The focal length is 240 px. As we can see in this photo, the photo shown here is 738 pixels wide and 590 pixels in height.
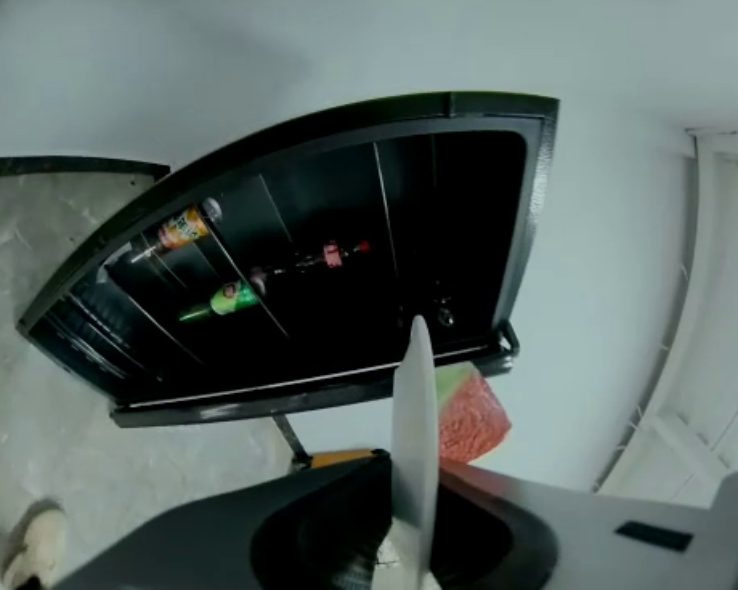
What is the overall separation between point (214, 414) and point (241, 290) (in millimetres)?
278

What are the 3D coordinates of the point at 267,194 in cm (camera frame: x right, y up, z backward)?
(-21.9, 21.9, -50.7)

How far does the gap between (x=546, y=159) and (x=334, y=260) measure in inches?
16.44

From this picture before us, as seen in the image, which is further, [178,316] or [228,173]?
[178,316]

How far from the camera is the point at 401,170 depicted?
49.9 centimetres

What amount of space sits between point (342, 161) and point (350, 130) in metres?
0.314

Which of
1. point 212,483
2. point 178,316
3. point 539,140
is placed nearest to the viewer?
point 539,140

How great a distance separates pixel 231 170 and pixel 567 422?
187.3cm

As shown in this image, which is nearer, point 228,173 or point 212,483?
point 228,173

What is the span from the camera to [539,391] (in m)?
1.022

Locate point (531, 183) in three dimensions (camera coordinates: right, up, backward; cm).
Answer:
(16.7, 12.6, -21.9)

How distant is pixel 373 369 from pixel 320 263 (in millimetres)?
274

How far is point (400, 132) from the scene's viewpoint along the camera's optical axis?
208 millimetres

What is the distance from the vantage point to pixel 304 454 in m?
1.366

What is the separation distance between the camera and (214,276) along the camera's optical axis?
573 mm

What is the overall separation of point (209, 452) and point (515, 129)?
1329 mm

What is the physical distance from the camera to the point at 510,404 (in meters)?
1.056

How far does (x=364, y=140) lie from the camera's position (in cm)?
21.4

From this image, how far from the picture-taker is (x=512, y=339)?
0.365 meters

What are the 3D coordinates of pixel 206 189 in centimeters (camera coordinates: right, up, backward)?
(-16.9, 11.4, -23.0)

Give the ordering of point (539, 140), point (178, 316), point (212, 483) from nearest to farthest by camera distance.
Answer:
point (539, 140), point (178, 316), point (212, 483)

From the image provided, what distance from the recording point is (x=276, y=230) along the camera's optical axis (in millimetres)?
552
